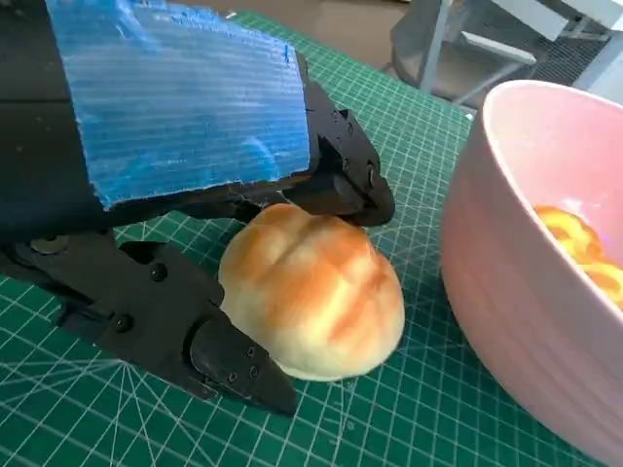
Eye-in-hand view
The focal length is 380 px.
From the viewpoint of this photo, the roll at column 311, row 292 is 13.6 cm away.
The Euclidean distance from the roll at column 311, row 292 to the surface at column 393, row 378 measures 6.9 cm.
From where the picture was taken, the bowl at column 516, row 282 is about 12.1 cm away.
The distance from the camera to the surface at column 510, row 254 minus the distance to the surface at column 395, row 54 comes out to -109.2 cm.
